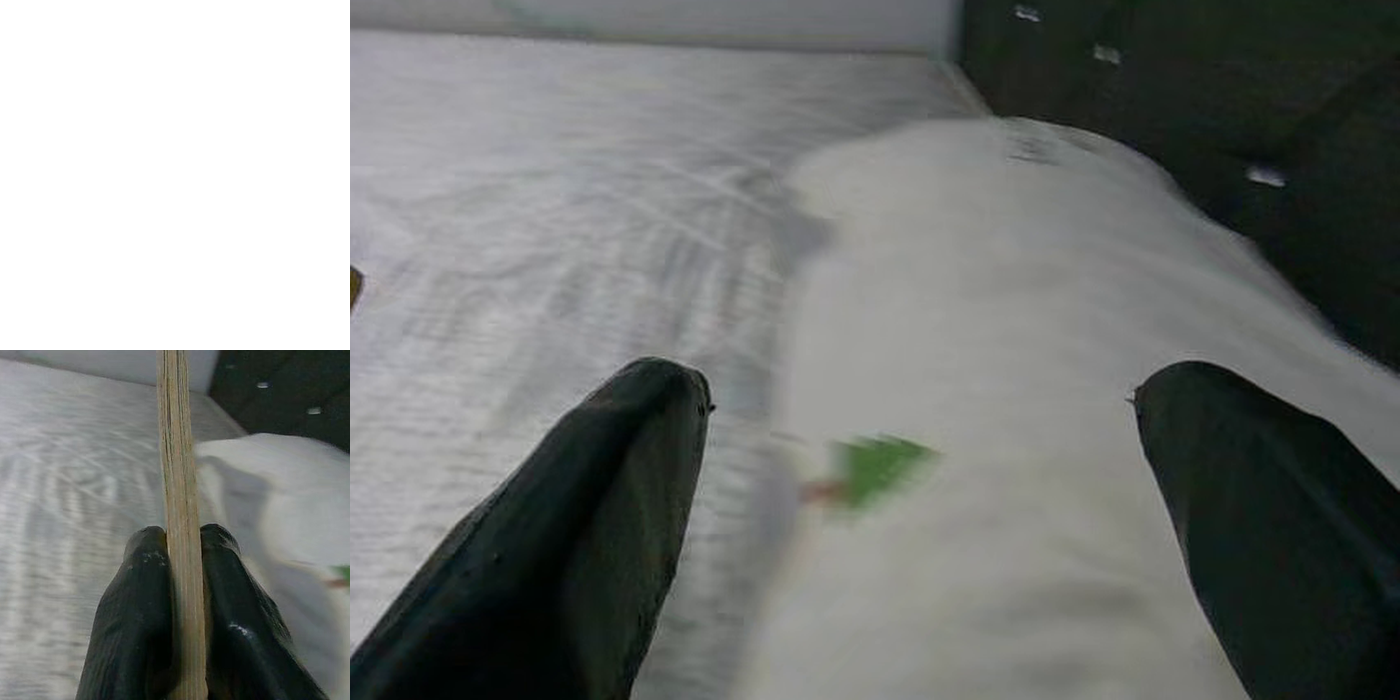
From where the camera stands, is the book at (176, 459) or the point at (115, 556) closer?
The book at (176, 459), by the look of it.
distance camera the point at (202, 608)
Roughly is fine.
About 7 cm.
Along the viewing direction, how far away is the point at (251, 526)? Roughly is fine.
The depth is 49 cm.
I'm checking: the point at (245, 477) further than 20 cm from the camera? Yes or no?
Yes
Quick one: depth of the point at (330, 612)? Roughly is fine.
Estimated at 35 cm.
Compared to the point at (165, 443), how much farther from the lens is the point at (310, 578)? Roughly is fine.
About 29 cm further away.
